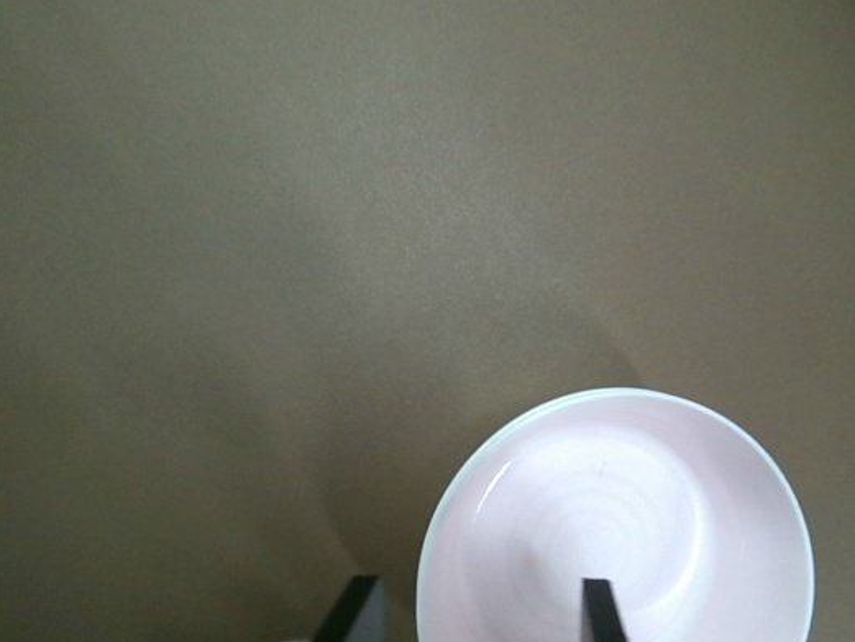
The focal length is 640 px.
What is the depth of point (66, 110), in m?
0.201
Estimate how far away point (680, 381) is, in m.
0.234
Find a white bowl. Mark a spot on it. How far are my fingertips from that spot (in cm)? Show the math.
Where the fingertips would meet: pixel (480, 610), depth ≈ 16.4 cm
White bowl: pixel (637, 490), depth ≈ 21.9 cm
Forward = object depth − fingertip depth = 21.9 − 16.4 = 5.5 cm
Right of the fingertips ≈ 5.1 cm
Down from the fingertips ≈ -2.1 cm
Straight-line distance = √(forward² + right² + down²) = √(5.5² + 5.1² + (-2.1)²) = 7.8 cm
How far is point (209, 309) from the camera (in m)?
0.211
